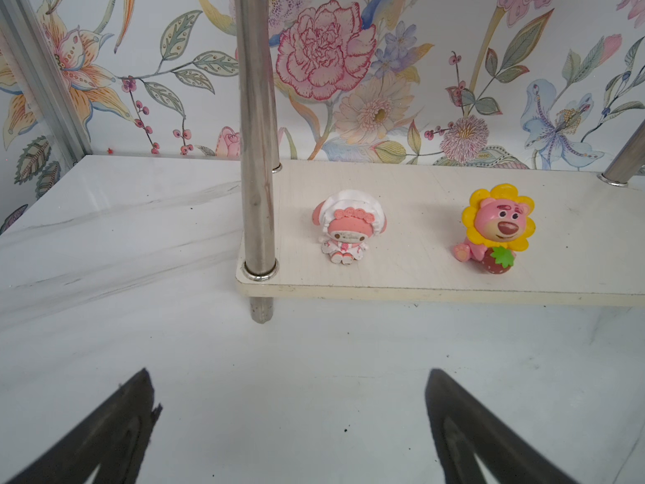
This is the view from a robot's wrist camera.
sideways offset of the white-bonneted figurine @ (344, 227) from fingertips: Right by 41 mm
left or right from the gripper to the yellow-flower-maned figurine @ (497, 227): Right
forward gripper travel left to the white-bonneted figurine @ (344, 227): 130 mm
TCP approach distance the yellow-flower-maned figurine @ (497, 227): 137 mm
